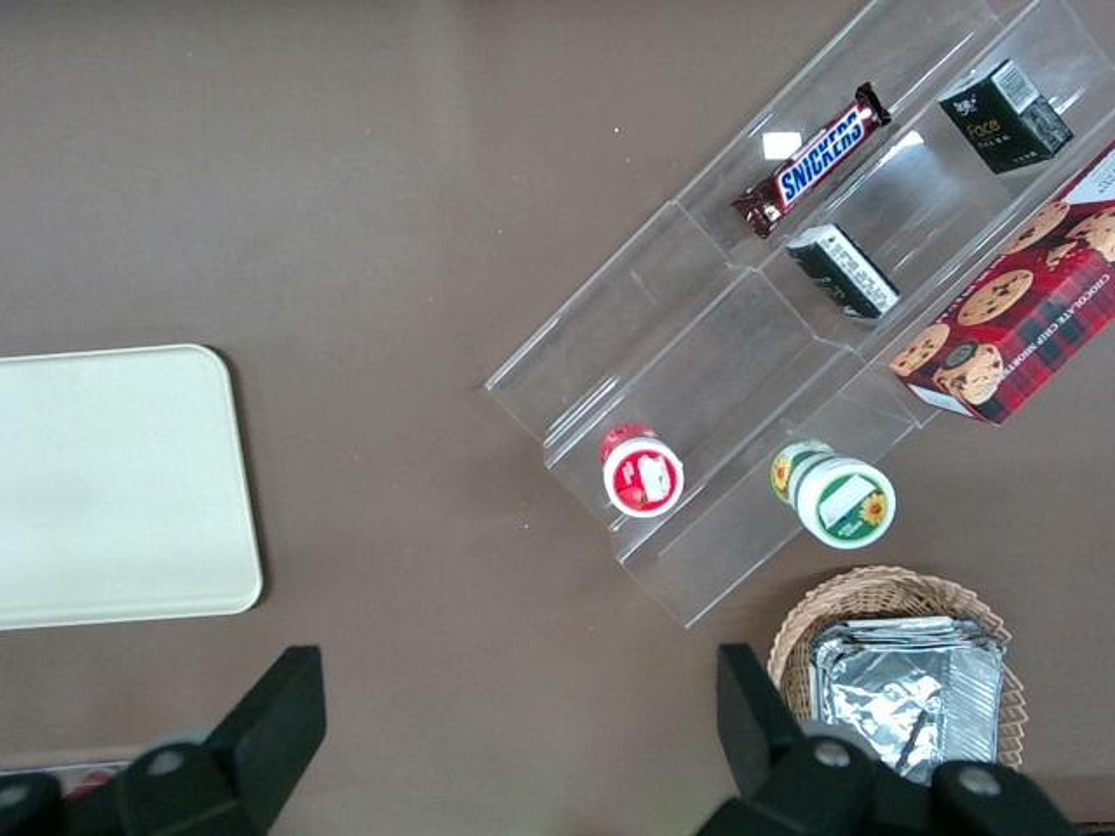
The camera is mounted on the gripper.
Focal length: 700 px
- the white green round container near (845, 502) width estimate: 5 cm
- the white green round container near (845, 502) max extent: 8 cm
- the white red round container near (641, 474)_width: 5 cm
